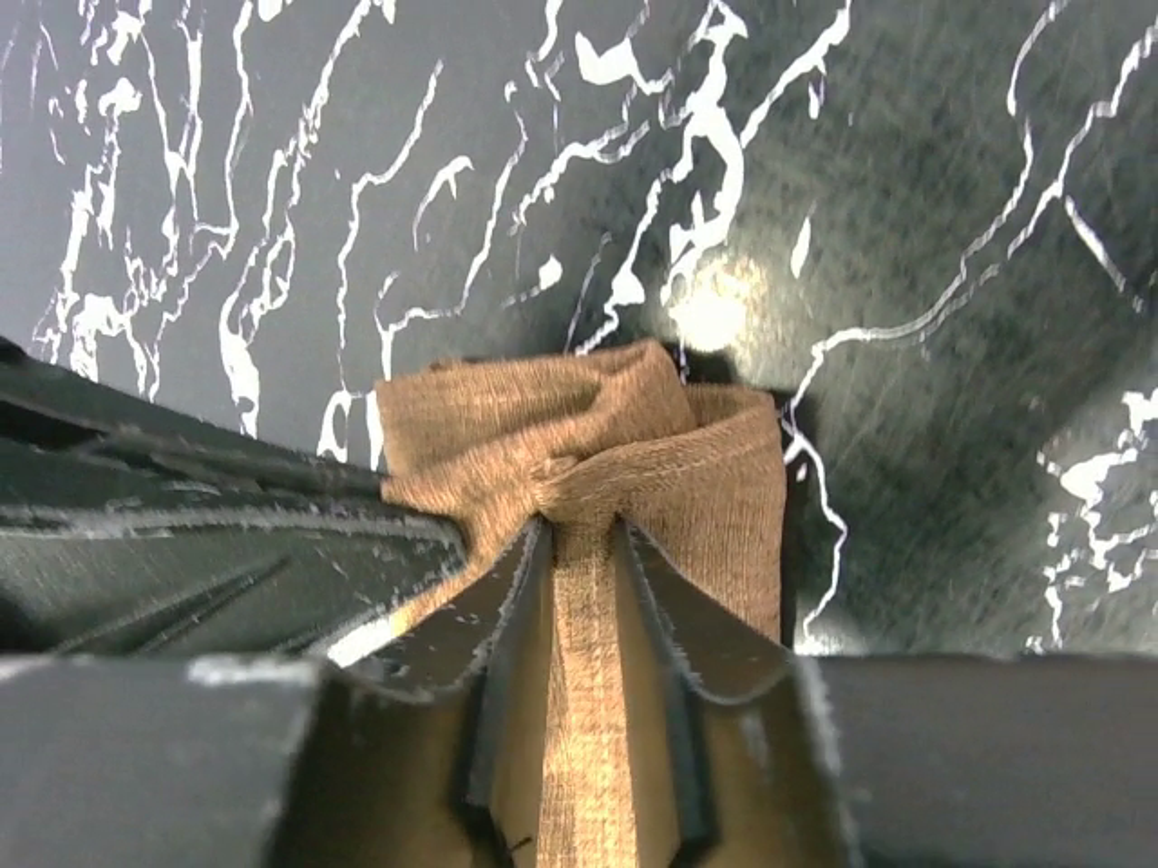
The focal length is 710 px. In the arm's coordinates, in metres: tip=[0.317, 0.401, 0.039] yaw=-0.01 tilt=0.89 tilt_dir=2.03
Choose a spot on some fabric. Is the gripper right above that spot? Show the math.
Fabric: pixel (585, 442)
Where the gripper would land: (577, 533)
Offset right in the picture ≈ 0.006 m
Offset up in the picture ≈ 0.020 m
Picture right, in the arm's axes = (cos(yaw), sin(yaw)) = (cos(-0.01), sin(-0.01)) = (1.000, -0.010)
Picture up, in the arm's axes = (-sin(yaw), cos(yaw)) = (0.010, 1.000)
Move = offset right × picture right + offset up × picture up = 0.006 × (1.000, -0.010) + 0.020 × (0.010, 1.000) = (0.006, 0.020) m
New position = tip + move = (0.317, 0.401) + (0.006, 0.020) = (0.323, 0.421) m
Length of the move = √(0.006² + 0.020²) = 0.021 m
Lined up (within 0.02 m)? 0.021 ≥ 0.02, so no
